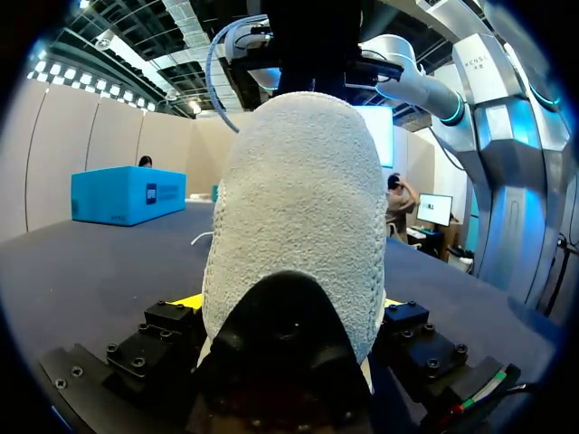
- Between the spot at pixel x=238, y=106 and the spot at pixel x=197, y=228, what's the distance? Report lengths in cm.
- 560.1 cm.
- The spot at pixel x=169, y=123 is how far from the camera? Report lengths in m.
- 2.019 m.
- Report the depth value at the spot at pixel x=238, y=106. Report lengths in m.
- 4.704 m.
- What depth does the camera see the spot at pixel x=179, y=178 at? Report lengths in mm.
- 605 mm.
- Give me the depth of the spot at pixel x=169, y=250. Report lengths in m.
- 0.245 m.
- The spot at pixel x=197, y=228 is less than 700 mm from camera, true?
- Yes.
